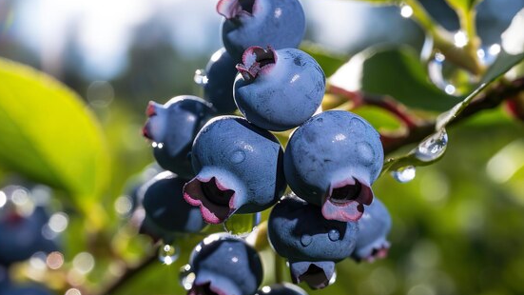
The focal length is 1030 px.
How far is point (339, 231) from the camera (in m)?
0.126
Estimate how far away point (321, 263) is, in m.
0.129
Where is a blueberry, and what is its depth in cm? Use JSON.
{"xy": [335, 163], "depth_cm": 11.9}
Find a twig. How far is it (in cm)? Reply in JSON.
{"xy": [378, 103], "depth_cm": 15.3}
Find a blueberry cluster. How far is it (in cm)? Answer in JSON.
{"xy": [263, 171], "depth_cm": 12.4}
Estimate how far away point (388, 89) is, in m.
0.160
